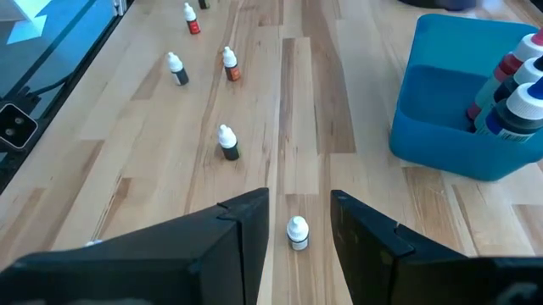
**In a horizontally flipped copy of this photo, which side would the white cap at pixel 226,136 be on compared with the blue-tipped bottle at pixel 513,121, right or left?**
right

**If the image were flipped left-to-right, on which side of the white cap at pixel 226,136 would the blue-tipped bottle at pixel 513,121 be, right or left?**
left

